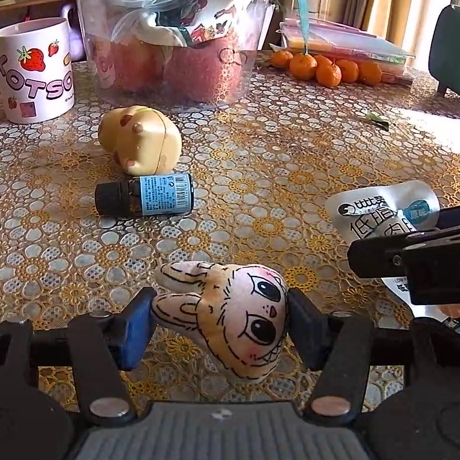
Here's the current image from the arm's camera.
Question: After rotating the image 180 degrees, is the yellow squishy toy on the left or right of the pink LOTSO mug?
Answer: Left

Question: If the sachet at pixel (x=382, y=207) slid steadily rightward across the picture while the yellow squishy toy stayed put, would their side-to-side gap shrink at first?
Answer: No

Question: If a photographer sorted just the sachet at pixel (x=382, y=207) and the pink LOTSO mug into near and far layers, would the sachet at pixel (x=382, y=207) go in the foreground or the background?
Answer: The foreground

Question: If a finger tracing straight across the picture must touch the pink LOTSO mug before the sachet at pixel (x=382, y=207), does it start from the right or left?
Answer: Left

